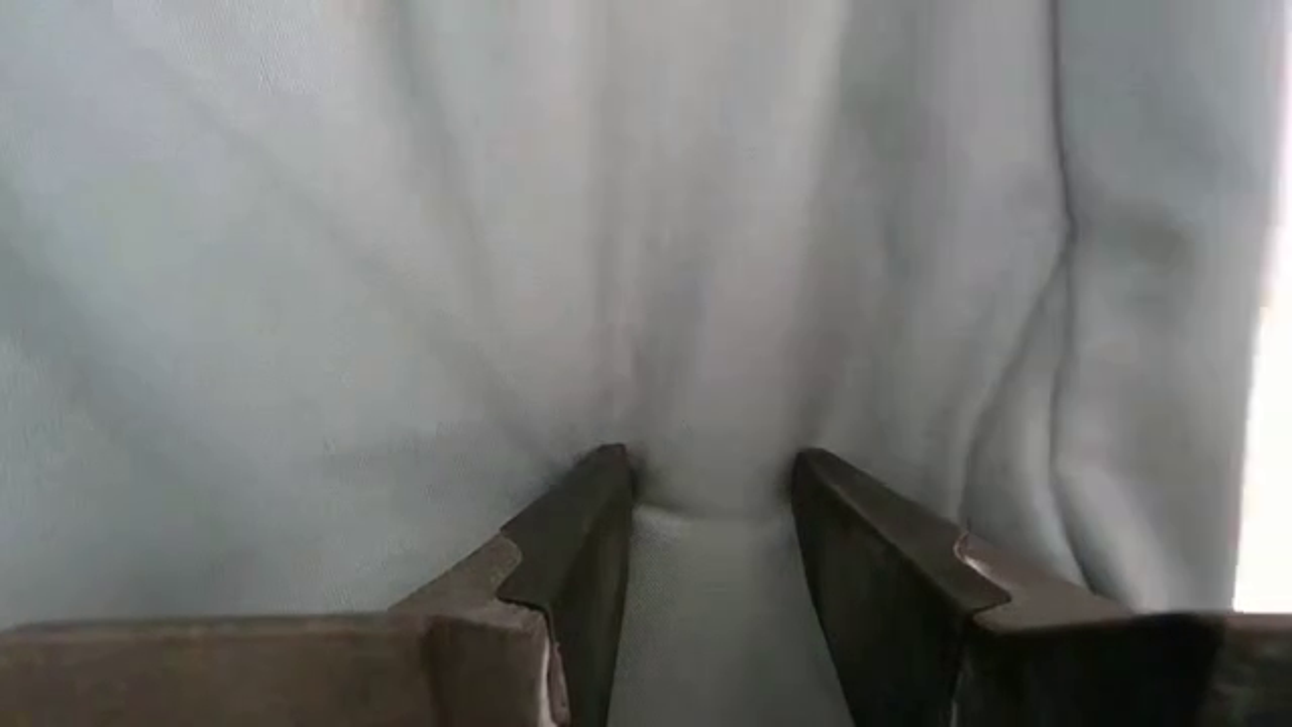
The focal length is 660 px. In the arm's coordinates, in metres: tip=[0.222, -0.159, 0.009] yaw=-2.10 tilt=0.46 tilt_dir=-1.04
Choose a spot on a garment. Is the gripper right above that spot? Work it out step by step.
Garment: at (433, 241)
Where the gripper would land: (708, 483)
Error right in the picture: about -0.045 m
Error up in the picture: about 0.040 m
Picture right, in the arm's axes = (cos(yaw), sin(yaw)) = (cos(-2.10), sin(-2.10)) = (-0.505, -0.863)
Picture up, in the arm's axes = (-sin(yaw), cos(yaw)) = (0.863, -0.505)
Move = error right * picture right + error up * picture up = -0.045 * (-0.505, -0.863) + 0.040 * (0.863, -0.505) = (0.057, 0.019) m
Goal = tip + move = (0.222, -0.159) + (0.057, 0.019) = (0.279, -0.140) m
Length of the move = sqrt(0.057^2 + 0.019^2) = 0.060 m
Lined up (within 0.02 m)? 0.060 >= 0.02, so no
